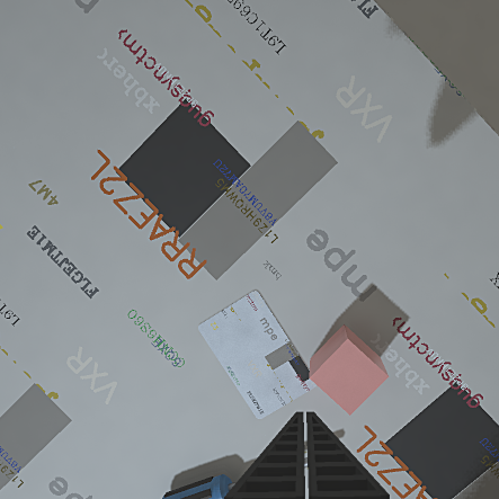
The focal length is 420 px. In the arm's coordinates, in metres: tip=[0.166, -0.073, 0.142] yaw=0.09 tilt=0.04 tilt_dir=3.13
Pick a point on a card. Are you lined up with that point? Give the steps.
Card: at (257, 355)
Spot straight below the gripper: (310, 327)
Error right in the image ~ -0.040 m
Error up in the image ~ -0.021 m
Image right, in the arm's axes = (cos(yaw), sin(yaw)) = (cos(0.09), sin(0.09)) = (0.996, 0.090)
Image up, in the arm's axes = (-sin(yaw), cos(yaw)) = (-0.090, 0.996)
Move = error right * image right + error up * image up = -0.040 * (0.996, 0.090) + (-0.021) * (-0.090, 0.996) = (-0.038, -0.025) m
Goal = tip + move = (0.166, -0.073) + (-0.038, -0.025) = (0.128, -0.098) m
Distance to move = sqrt((-0.038)**2 + (-0.025)**2) = 0.045 m
Lined up (within 0.02 m)? 0.045 >= 0.02, so no
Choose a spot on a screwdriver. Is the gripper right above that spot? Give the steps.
Screwdriver: at (197, 498)
Spot straight below the gripper: (310, 327)
Error right in the image ~ -0.084 m
Error up in the image ~ -0.121 m
Image right, in the arm's axes = (cos(yaw), sin(yaw)) = (cos(0.09), sin(0.09)) = (0.996, 0.090)
Image up, in the arm's axes = (-sin(yaw), cos(yaw)) = (-0.090, 0.996)
Move = error right * image right + error up * image up = -0.084 * (0.996, 0.090) + (-0.121) * (-0.090, 0.996) = (-0.073, -0.128) m
Goal = tip + move = (0.166, -0.073) + (-0.073, -0.128) = (0.093, -0.201) m
Distance to move = sqrt((-0.073)**2 + (-0.128)**2) = 0.147 m
Lined up (within 0.02 m)? 0.147 >= 0.02, so no
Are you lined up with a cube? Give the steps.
Cube: at (347, 370)
Spot straight below the gripper: (310, 327)
Error right in the image ~ 0.024 m
Error up in the image ~ -0.019 m
Image right, in the arm's axes = (cos(yaw), sin(yaw)) = (cos(0.09), sin(0.09)) = (0.996, 0.090)
Image up, in the arm's axes = (-sin(yaw), cos(yaw)) = (-0.090, 0.996)
Move = error right * image right + error up * image up = 0.024 * (0.996, 0.090) + (-0.019) * (-0.090, 0.996) = (0.026, -0.017) m
Goal = tip + move = (0.166, -0.073) + (0.026, -0.017) = (0.192, -0.090) m
Distance to move = sqrt(0.026**2 + (-0.017)**2) = 0.031 m
Lined up (within 0.02 m)? 0.031 >= 0.02, so no
